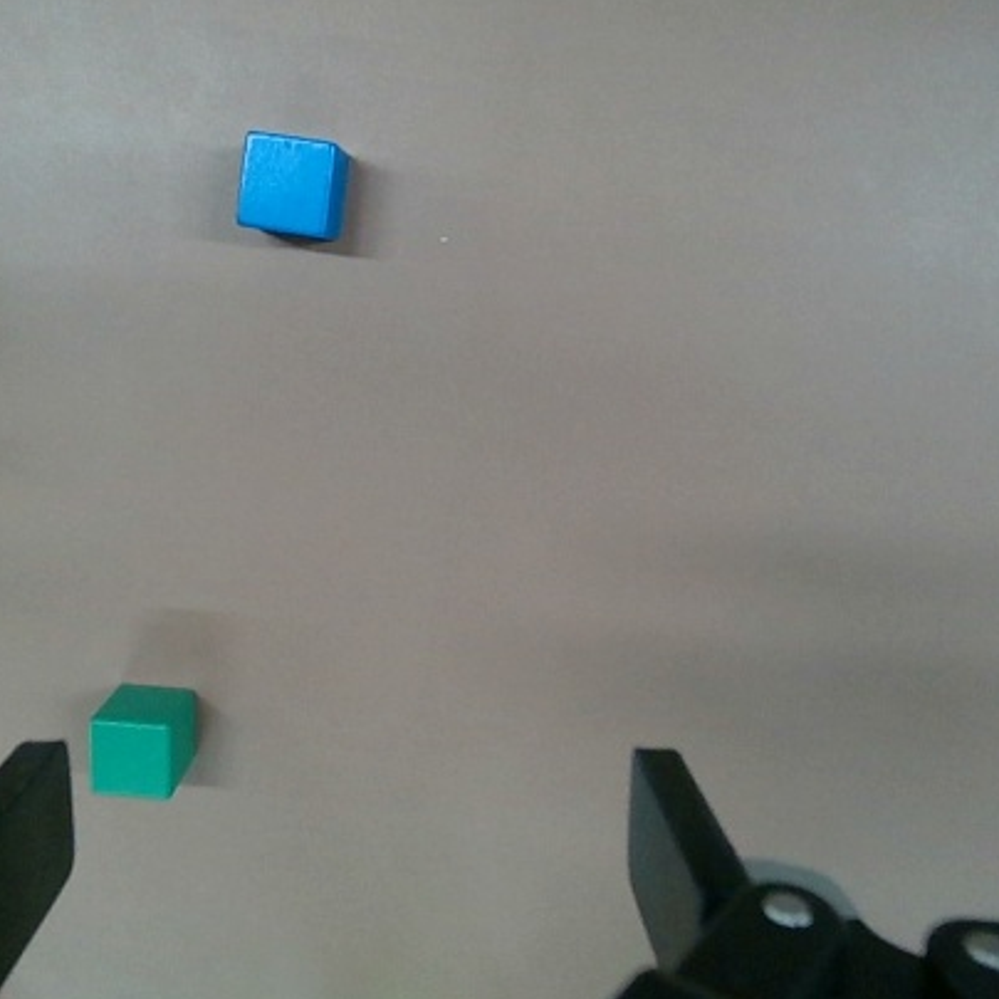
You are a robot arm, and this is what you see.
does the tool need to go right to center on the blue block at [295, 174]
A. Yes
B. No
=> B.
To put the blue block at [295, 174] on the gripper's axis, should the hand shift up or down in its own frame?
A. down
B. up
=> B.
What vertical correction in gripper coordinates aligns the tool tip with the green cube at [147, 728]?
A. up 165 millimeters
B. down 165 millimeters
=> B.
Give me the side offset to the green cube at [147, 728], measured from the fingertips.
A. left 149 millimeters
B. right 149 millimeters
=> A.
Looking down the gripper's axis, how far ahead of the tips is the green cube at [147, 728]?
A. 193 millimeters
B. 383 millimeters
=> B.
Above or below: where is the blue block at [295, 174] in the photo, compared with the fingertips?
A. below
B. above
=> B.
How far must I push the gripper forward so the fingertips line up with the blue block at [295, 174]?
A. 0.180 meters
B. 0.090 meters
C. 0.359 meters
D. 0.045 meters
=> C.
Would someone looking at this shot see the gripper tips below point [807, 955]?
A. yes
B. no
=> B.
